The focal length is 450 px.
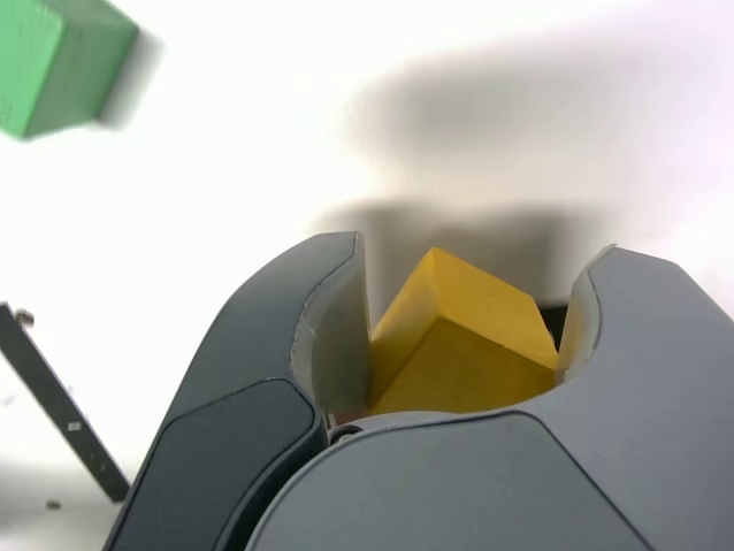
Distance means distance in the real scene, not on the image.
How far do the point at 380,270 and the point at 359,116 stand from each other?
64 mm

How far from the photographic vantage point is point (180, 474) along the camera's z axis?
0.063 m

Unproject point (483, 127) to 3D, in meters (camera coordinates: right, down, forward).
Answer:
(0.043, -0.054, 0.164)

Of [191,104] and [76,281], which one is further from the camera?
[76,281]

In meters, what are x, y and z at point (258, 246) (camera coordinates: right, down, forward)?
(-0.046, -0.012, 0.190)

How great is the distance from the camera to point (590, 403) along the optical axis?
0.061 m

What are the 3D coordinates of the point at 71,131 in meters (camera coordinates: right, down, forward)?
(-0.113, -0.055, 0.169)

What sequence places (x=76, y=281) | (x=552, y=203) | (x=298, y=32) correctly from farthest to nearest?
(x=76, y=281), (x=552, y=203), (x=298, y=32)

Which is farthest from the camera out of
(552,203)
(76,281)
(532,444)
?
(76,281)

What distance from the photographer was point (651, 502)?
0.050 meters

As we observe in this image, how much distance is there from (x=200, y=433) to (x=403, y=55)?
137 millimetres

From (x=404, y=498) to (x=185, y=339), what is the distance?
18.7cm

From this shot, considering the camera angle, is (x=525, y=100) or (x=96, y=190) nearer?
(x=525, y=100)

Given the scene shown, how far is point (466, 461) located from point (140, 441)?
0.250m

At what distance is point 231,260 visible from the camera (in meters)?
0.194

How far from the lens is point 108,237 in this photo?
0.624 ft

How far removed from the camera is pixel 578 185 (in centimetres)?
17.4

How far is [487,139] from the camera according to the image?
166 mm

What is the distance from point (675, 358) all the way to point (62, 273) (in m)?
0.226

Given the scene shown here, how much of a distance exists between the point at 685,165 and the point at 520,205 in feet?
0.202

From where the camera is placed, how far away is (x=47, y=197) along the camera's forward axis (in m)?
0.182

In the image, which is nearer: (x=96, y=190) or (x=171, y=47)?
(x=171, y=47)

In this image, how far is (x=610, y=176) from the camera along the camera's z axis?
17.2 cm
